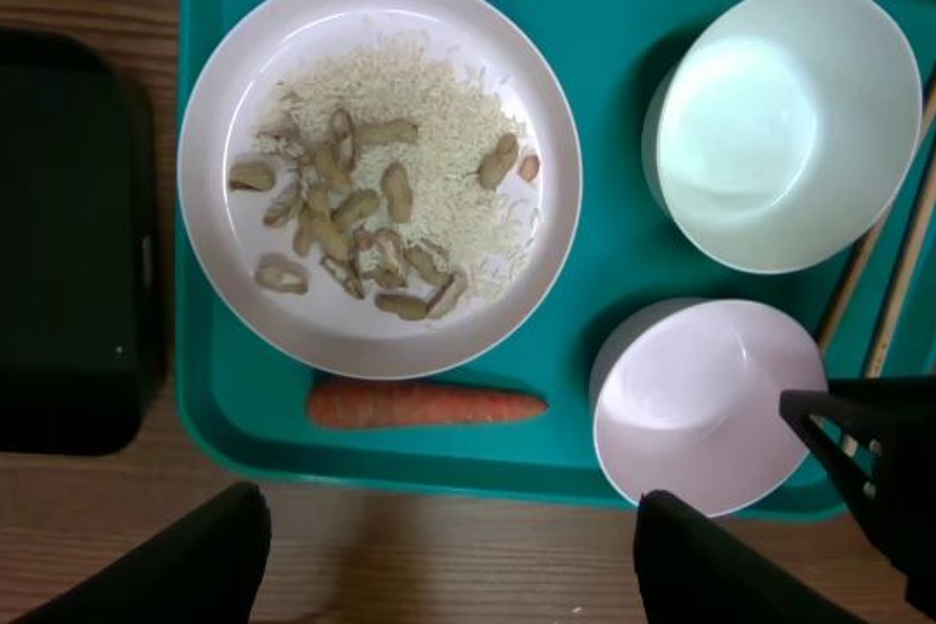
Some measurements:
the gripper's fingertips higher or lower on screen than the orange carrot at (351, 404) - lower
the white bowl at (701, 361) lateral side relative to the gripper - right
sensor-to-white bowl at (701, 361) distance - 31.4 cm
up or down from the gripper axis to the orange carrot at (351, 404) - down
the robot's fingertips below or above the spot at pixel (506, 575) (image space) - above
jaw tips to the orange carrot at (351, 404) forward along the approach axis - 16.4 cm
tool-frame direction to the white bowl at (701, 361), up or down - down
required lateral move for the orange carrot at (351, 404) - left
